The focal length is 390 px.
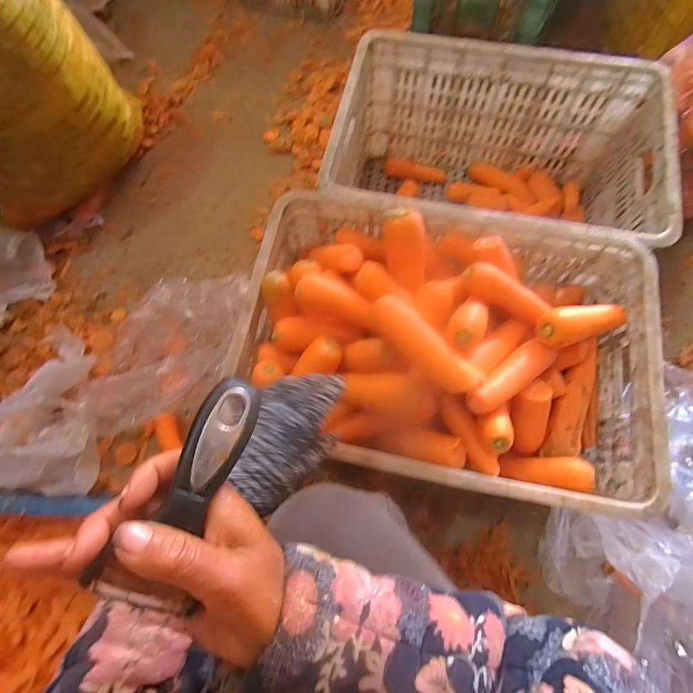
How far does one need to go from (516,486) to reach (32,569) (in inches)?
16.47

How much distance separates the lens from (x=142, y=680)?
0.245 m

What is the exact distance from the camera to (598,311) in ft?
1.554

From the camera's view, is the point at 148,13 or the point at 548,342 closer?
the point at 548,342

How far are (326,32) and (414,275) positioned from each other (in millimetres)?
882

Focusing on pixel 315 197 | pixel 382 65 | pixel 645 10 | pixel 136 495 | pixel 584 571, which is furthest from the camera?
pixel 645 10

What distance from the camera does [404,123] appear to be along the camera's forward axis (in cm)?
78.4

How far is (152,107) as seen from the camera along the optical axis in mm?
924

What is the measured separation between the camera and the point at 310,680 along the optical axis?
0.192m

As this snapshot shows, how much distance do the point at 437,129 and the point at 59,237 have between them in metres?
0.823

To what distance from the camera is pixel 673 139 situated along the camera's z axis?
0.555m

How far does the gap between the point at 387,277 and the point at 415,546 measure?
30.5 centimetres

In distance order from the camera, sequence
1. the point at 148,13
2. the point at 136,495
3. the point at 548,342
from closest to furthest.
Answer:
the point at 136,495 → the point at 548,342 → the point at 148,13

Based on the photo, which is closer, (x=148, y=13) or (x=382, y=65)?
(x=382, y=65)

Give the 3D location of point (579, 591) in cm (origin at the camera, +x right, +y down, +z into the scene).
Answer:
(37.6, 39.4, 62.3)

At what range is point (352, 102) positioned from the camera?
625mm

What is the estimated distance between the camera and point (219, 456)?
0.680 feet

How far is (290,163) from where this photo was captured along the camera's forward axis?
909 mm

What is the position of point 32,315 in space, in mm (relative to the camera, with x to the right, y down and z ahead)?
(-653, -65, 805)

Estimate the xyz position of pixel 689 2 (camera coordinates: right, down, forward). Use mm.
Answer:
(618, -621, 697)

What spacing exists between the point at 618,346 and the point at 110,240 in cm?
98.2

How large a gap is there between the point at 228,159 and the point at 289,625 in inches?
37.21

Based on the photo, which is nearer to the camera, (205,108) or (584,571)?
(584,571)
